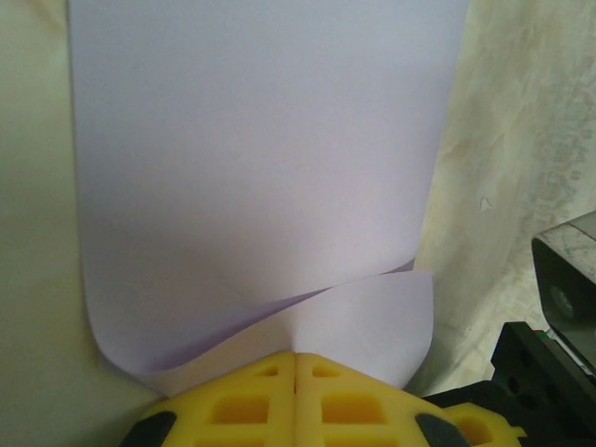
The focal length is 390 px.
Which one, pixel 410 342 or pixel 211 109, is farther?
pixel 410 342

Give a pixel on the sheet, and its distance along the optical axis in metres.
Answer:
(259, 139), 0.070 metres

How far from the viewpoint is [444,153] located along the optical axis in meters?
0.127

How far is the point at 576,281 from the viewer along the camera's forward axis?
0.102 m

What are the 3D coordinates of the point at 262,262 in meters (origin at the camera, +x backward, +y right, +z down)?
(-0.079, -0.007, 0.008)

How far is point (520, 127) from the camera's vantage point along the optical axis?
0.180m

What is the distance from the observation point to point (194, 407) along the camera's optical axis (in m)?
0.065

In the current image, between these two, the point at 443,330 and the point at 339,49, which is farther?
the point at 443,330

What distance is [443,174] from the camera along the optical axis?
0.131 metres

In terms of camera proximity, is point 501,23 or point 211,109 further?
point 501,23

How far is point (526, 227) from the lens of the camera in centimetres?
24.2

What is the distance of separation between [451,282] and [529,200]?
4.12 inches

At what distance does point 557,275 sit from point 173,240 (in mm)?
107

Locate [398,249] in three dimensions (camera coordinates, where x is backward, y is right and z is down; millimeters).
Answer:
(-121, 31, 8)

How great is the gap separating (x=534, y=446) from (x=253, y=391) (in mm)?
101

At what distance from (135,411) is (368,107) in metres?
0.079

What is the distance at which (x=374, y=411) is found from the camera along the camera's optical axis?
7.0 cm

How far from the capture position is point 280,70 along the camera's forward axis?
0.069 meters
